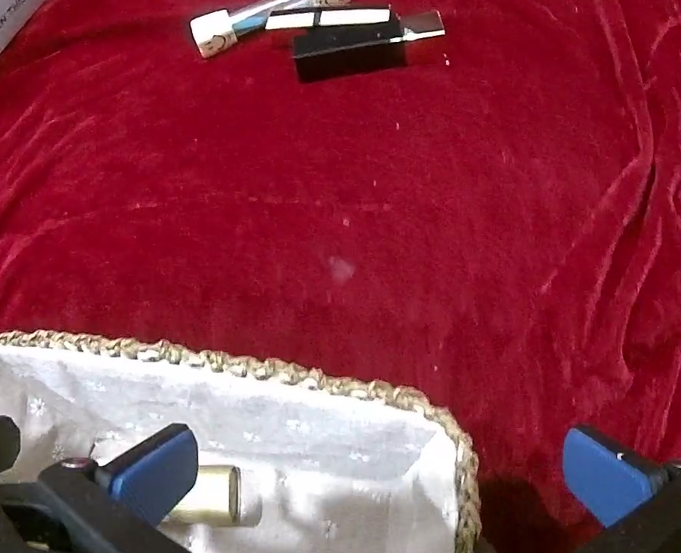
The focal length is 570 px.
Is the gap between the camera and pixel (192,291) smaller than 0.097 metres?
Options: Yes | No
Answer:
No
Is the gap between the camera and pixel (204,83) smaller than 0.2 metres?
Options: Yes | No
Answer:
No
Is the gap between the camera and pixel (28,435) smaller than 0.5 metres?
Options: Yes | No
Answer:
Yes
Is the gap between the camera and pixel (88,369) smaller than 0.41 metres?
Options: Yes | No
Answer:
Yes
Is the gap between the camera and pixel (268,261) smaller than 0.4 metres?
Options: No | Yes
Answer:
Yes
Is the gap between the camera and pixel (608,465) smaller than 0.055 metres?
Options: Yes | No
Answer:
No
